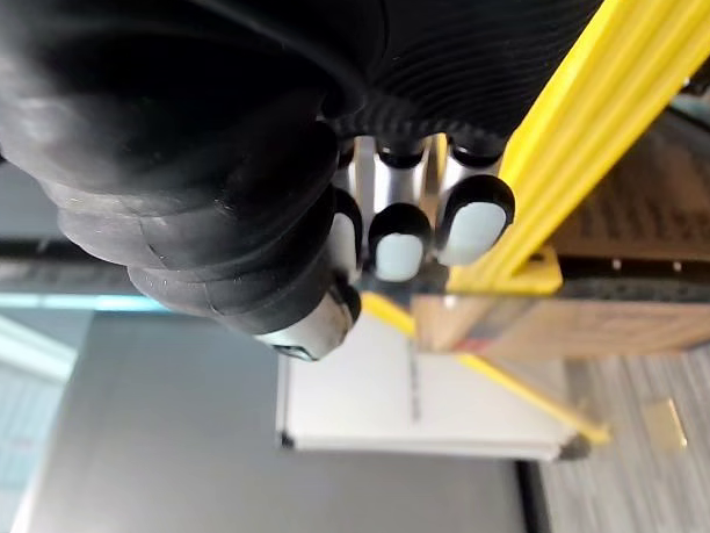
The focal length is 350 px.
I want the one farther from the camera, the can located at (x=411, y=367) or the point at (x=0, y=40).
can't see any can
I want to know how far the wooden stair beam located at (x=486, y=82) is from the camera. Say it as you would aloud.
not visible
